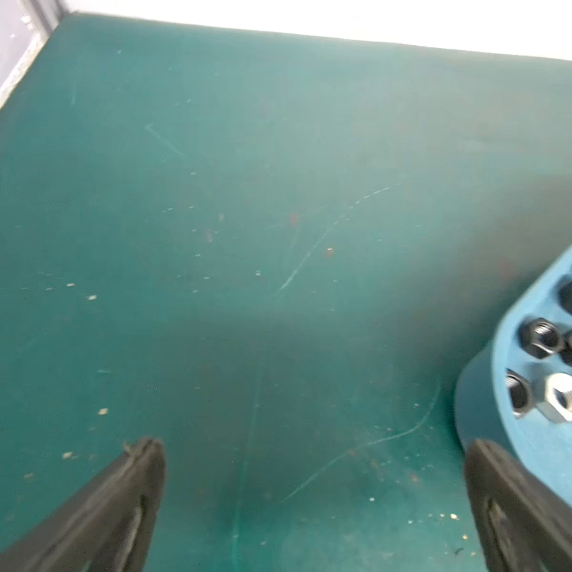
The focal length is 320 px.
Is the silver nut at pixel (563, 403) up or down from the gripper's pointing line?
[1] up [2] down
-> [2] down
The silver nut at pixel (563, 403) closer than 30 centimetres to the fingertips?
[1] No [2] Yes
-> [2] Yes
